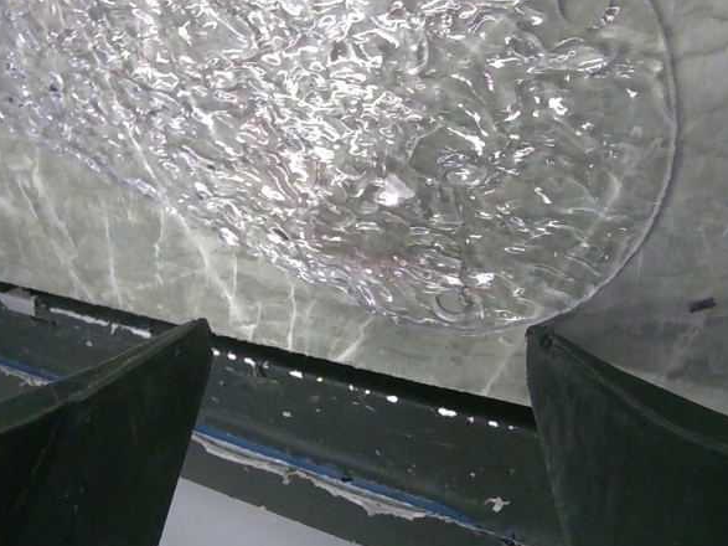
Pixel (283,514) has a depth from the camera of 0.285 meters.
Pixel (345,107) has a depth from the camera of 0.134 meters.
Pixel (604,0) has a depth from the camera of 0.097 meters.
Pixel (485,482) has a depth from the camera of 0.198 meters.
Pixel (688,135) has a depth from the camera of 0.103 meters.
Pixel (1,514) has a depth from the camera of 0.071 meters.
